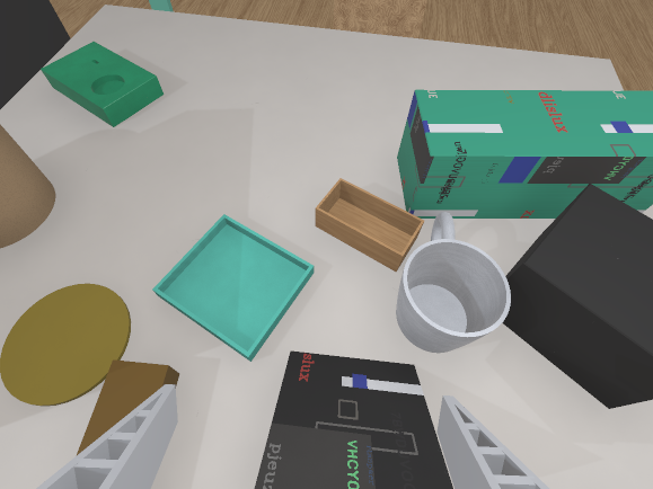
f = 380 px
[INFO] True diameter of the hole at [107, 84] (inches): 1.4
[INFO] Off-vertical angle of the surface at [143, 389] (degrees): 90
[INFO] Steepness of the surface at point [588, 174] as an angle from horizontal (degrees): 90
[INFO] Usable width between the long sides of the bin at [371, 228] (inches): 1.5
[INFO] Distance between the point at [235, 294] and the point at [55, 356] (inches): 5.3
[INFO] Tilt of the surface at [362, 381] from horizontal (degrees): 45
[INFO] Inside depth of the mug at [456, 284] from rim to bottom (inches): 2.3
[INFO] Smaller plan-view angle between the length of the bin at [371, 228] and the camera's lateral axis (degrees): 33
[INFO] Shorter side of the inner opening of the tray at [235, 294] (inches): 3.2
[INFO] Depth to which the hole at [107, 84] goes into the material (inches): 0.3
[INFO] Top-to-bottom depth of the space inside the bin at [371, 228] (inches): 1.1
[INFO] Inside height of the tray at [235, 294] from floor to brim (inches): 0.4
